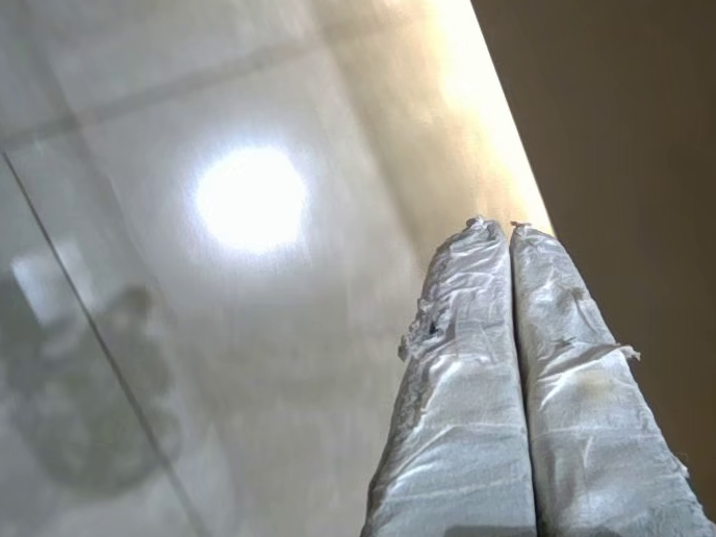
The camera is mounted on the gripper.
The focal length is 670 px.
1. What's the depth of the pale glossy floor tiles at (216, 324) in this frame? Measure in millimeters. Leave out the unit.
750
2. What's the depth of the spot at pixel (153, 181) in this frame? Measure in millimeters. Leave out the unit.
721
3. What's the depth of the spot at pixel (441, 139) in this frame? Measure in millimeters. Leave out the unit.
793
4. What's the depth of the spot at pixel (602, 36) in this frame? Measure in millimeters. Leave out the unit.
421
5. What's the depth of the spot at pixel (688, 136) in this frame? Measure in millimeters. Leave out the unit.
385
6. What's the depth of the spot at pixel (151, 133) in this frame? Measure in millimeters. Leave out the unit.
716
